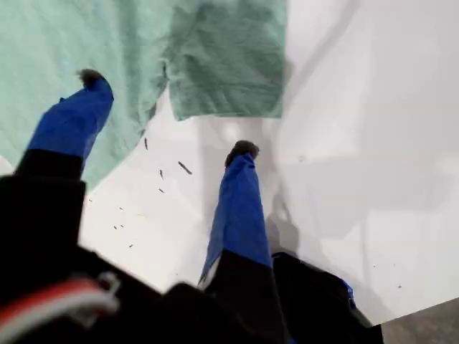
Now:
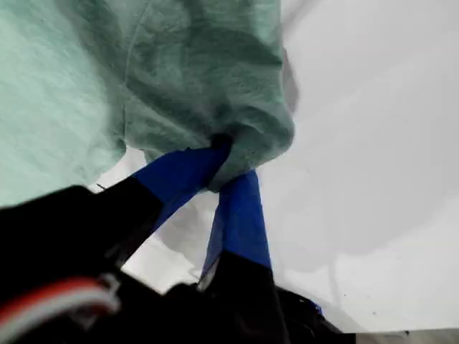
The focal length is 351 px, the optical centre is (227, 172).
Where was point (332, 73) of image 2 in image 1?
[412, 74]
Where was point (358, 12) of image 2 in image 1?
[434, 37]
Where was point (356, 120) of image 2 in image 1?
[421, 109]
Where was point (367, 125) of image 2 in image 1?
[427, 113]
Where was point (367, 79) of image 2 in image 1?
[432, 80]
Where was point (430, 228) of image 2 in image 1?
out of view
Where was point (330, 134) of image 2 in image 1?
[402, 119]
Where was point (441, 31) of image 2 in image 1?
out of view
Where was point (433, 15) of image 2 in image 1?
out of view
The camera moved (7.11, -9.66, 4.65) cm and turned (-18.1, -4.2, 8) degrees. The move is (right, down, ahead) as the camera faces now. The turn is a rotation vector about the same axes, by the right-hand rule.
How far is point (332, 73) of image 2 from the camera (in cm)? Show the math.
Match in image 1: (412, 74)
Lens distortion: small
Corrected for the turn = (412, 74) rotated by (18.1, 4.2, -8) degrees = (455, -105)
Parallax in y = -105 − 73 = -178 px
Pixels from centre = -105 − 172 = -277 px
Depth = (focal length × move down − pixels from centre × move ahead) / parallax = (351 × (-9.66) − (-277) × 4.65) / (-178) = (-3390.66 − (-1288.05)) / (-178) = -2102.61 / (-178) = 11.8 cm
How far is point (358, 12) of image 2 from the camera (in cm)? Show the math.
Match in image 1: (434, 37)
Lens distortion: small
Corrected for the turn = (434, 37) rotated by (18.1, 4.2, -8) degrees = (487, -167)
Parallax in y = -167 − 12 = -179 px
Pixels from centre = -167 − 172 = -339 px
Depth = (focal length × move down − pixels from centre × move ahead) / parallax = (351 × (-9.66) − (-339) × 4.65) / (-179) = (-3390.66 − (-1576.35)) / (-179) = -1814.31 / (-179) = 10.1 cm
